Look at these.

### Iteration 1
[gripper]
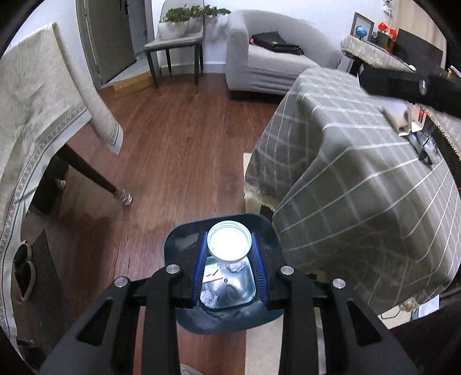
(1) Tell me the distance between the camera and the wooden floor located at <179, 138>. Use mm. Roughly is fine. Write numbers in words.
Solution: eight hundred eighty-five millimetres
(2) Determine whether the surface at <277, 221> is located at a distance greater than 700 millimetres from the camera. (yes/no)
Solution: no
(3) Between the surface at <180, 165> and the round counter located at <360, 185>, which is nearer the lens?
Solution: the round counter located at <360, 185>
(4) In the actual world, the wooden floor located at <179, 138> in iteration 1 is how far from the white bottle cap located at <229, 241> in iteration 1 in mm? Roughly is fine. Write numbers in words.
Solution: eight hundred sixty-seven millimetres

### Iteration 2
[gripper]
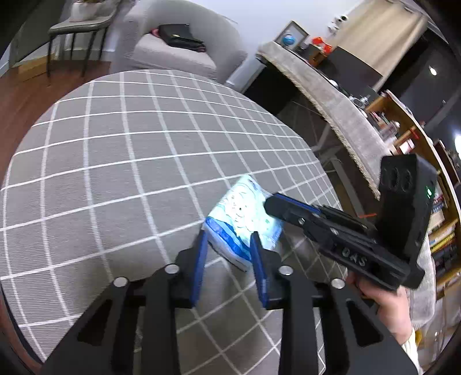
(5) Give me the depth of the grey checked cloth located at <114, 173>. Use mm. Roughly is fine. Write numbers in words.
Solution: one hundred fifteen millimetres
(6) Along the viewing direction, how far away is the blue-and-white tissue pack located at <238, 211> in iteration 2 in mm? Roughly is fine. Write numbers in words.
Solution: one hundred forty-two millimetres
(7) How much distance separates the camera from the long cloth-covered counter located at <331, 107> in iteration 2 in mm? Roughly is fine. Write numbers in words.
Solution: seven hundred sixty-eight millimetres
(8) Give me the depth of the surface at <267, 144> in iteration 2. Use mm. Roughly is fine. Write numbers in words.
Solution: two hundred sixty-two millimetres
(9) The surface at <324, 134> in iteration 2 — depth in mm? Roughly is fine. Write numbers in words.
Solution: one thousand fifteen millimetres
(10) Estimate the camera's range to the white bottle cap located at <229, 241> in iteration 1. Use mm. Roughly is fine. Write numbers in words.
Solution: one hundred twenty-one millimetres
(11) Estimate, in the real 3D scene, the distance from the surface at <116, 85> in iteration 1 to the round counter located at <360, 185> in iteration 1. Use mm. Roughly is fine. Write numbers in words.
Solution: one thousand eight hundred twenty-two millimetres
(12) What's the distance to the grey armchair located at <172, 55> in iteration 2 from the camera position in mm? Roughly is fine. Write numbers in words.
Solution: six hundred seventy-six millimetres
